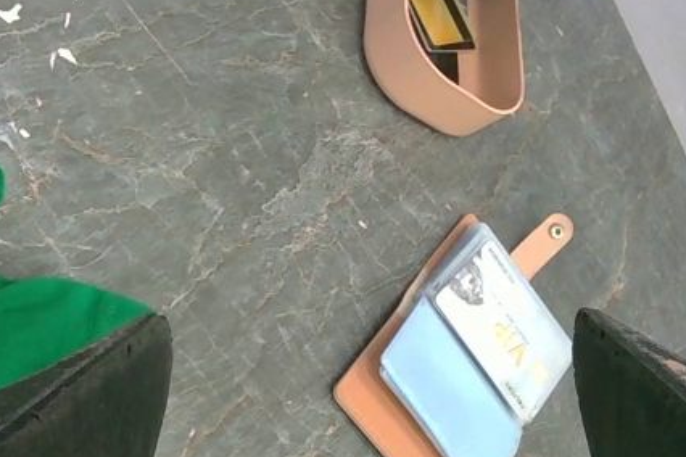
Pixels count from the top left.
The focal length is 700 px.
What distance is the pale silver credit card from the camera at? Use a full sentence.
The pale silver credit card is at a depth of 14.9 inches.
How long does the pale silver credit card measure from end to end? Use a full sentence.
Measured along its longest side, the pale silver credit card is about 3.7 inches.
